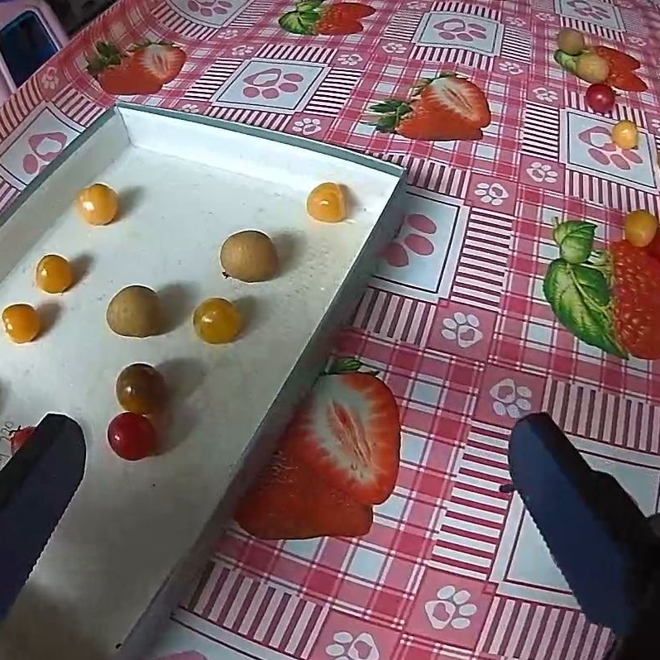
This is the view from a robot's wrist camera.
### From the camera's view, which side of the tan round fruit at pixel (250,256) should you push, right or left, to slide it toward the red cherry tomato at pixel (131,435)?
Right.

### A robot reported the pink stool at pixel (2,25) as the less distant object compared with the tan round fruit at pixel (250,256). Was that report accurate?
No.

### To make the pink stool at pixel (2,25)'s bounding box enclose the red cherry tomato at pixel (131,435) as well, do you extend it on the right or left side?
Right.

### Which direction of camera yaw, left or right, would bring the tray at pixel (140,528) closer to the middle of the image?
Left.

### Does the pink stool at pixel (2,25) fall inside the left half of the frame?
Yes.

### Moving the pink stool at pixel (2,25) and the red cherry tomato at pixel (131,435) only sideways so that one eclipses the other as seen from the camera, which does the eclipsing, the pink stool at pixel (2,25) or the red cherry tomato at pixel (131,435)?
The red cherry tomato.

